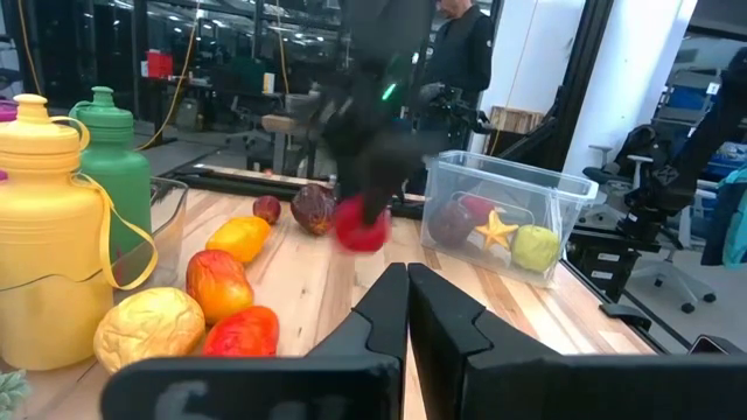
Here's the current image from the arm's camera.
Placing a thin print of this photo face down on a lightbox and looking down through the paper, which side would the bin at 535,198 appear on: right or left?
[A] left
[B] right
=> [A]
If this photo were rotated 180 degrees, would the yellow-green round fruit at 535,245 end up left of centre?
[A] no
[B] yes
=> [B]
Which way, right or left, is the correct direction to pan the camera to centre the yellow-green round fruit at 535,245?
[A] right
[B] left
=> [A]
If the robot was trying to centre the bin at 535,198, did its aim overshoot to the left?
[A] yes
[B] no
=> [A]
